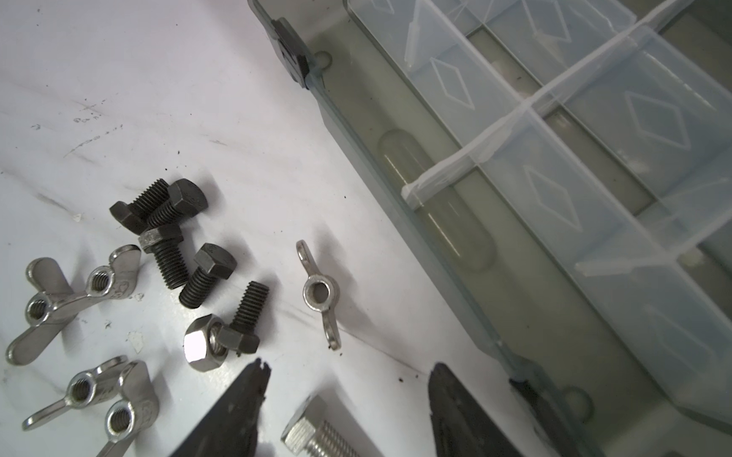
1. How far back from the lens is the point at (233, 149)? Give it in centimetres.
18.9 centimetres.
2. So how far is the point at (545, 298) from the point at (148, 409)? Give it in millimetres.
224 millimetres.
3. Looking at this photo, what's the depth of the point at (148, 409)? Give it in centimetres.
15.1 centimetres.
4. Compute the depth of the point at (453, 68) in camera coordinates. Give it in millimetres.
146 millimetres.
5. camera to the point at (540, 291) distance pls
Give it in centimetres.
16.3 centimetres.
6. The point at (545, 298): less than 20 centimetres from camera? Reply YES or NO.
YES.
